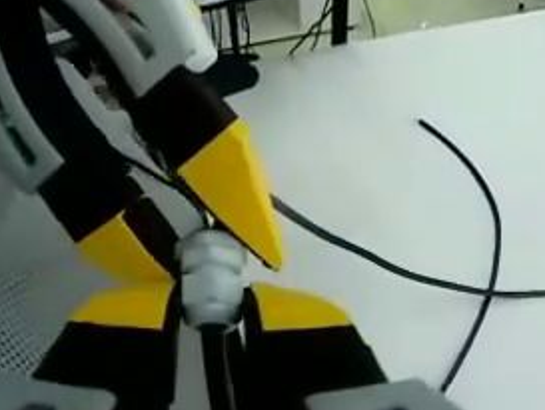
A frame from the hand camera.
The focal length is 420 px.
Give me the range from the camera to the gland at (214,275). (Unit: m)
0.117 meters
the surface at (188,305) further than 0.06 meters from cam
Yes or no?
yes
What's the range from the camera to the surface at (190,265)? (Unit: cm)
11.9 centimeters
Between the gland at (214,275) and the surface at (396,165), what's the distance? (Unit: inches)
16.5 inches
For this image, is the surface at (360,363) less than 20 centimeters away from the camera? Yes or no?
yes
